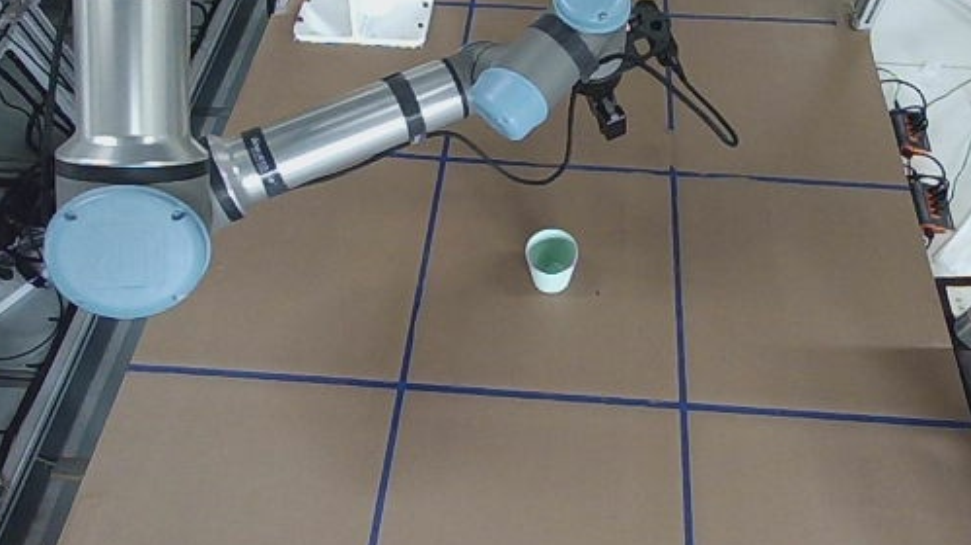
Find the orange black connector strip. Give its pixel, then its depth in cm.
(933, 197), 128.4 cm
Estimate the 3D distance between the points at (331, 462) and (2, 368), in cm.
133.9
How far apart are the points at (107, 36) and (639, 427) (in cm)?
78.0
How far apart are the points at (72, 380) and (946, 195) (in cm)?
203.7
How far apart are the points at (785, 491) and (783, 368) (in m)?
0.169
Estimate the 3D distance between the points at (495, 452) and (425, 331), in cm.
20.5
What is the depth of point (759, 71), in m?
1.379
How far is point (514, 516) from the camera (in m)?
0.924
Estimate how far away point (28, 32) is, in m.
1.603
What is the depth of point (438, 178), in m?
1.232
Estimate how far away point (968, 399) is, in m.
1.023
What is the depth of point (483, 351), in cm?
105.2
